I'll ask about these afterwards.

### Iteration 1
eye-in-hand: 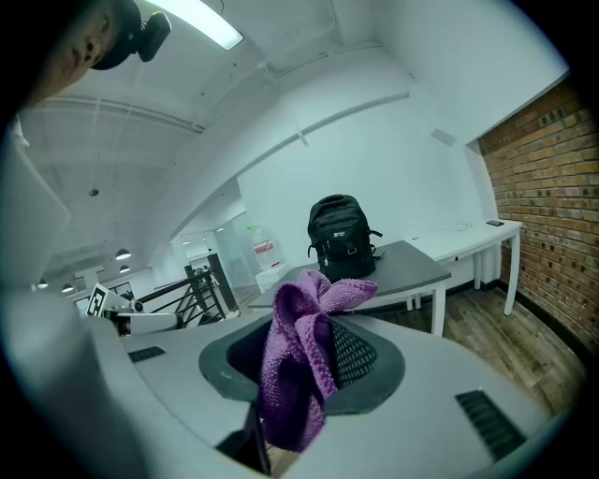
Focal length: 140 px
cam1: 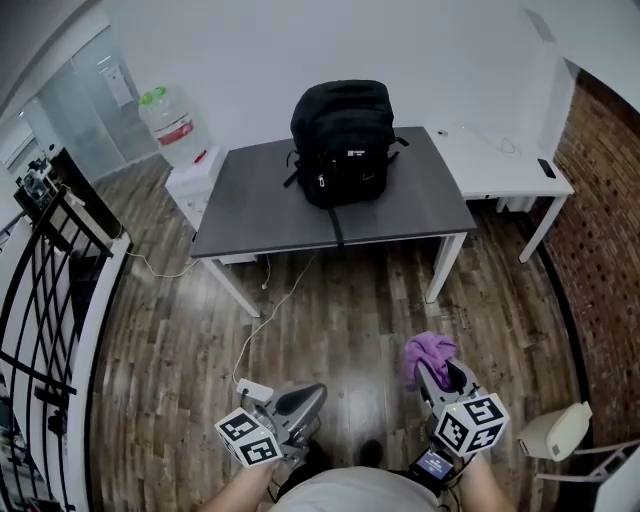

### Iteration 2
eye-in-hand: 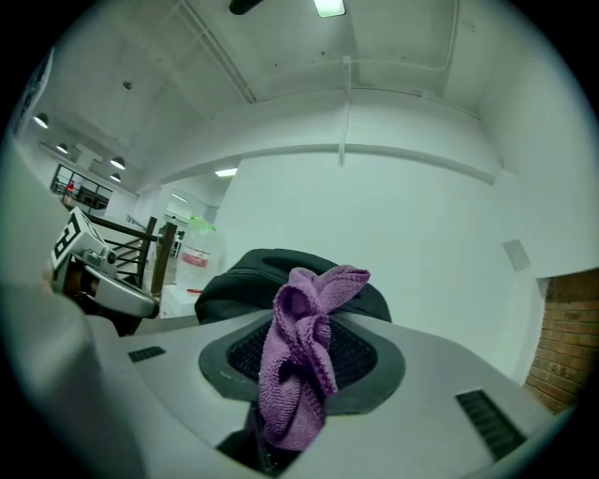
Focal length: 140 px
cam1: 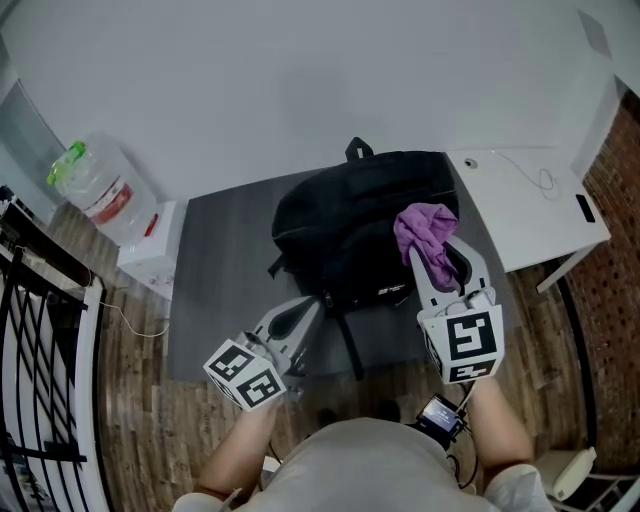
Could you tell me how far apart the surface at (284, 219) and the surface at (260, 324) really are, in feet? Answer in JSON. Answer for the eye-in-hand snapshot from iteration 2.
{"answer_ft": 2.9}
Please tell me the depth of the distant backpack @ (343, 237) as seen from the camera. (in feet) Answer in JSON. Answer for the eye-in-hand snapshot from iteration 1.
{"answer_ft": 2.3}
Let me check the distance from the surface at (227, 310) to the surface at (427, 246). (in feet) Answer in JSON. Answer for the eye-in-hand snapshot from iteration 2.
{"answer_ft": 3.0}
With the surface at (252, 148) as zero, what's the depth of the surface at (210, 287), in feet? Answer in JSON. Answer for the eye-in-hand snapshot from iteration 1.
{"answer_ft": 1.9}
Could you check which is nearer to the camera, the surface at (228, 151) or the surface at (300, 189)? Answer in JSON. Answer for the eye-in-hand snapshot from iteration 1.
{"answer": "surface at (300, 189)"}
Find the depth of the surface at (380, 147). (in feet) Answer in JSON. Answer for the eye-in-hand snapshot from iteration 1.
{"answer_ft": 3.6}
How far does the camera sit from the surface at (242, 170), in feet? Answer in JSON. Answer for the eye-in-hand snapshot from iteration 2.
{"answer_ft": 4.1}
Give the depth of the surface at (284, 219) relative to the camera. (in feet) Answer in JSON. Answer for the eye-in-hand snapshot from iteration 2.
{"answer_ft": 3.1}
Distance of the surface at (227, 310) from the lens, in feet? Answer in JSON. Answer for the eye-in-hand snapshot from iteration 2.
{"answer_ft": 0.5}
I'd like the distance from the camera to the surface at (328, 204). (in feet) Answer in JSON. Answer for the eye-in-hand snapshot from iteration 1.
{"answer_ft": 2.5}
